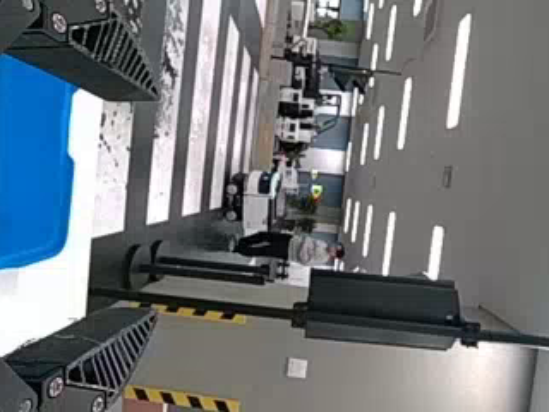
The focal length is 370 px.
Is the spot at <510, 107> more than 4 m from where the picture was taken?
Nope
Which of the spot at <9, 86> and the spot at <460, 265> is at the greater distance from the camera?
The spot at <460, 265>
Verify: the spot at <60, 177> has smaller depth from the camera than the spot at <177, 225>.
Yep
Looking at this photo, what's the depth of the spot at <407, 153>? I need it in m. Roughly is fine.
5.8 m
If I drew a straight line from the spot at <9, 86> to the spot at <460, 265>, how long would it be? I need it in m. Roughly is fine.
3.8 m
